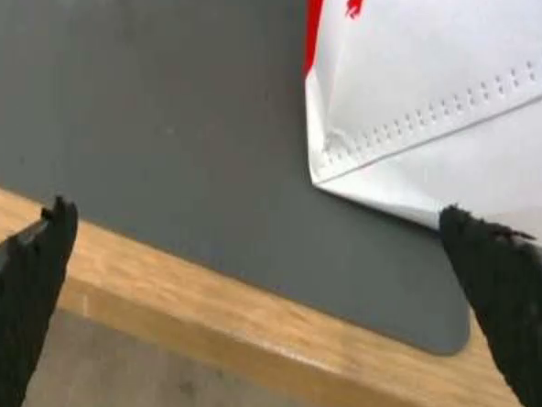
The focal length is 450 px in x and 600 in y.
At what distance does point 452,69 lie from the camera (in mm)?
187

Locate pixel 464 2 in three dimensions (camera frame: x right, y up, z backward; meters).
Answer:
(0.071, 0.056, -0.175)

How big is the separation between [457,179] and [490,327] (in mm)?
106

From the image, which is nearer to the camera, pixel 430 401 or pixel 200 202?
pixel 430 401

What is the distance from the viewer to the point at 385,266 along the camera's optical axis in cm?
22.0

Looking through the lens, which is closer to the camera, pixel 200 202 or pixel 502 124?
pixel 502 124

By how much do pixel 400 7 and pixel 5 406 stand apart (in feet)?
0.57

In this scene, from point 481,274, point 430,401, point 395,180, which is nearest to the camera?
point 481,274

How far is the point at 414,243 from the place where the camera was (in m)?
0.23

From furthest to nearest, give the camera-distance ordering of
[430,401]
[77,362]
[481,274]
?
[77,362]
[430,401]
[481,274]

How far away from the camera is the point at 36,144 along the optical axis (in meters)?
0.23

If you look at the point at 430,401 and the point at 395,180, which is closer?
the point at 430,401

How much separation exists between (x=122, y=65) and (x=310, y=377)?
0.609ft

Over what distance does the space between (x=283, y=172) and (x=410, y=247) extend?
0.07 meters

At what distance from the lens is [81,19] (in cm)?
30.0

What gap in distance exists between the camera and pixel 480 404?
0.19 m

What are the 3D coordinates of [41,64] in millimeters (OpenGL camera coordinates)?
(-145, 66, -268)

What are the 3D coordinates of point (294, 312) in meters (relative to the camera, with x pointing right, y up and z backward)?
(0.009, -0.036, -0.199)

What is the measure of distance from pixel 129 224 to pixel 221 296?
0.176 feet

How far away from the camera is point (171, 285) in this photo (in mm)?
196

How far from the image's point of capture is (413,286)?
21.6 centimetres

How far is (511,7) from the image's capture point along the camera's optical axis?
170 millimetres
